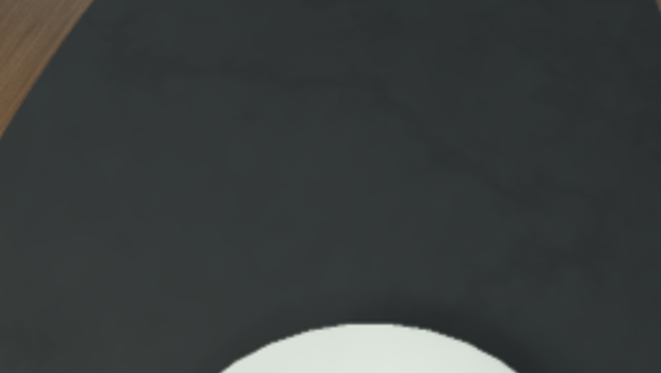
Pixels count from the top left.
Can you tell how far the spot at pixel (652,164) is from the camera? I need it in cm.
33.5 centimeters
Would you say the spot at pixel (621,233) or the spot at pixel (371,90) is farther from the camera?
the spot at pixel (371,90)
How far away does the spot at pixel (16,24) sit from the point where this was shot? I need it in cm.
172.8 centimeters
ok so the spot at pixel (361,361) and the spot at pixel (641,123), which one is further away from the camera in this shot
the spot at pixel (641,123)
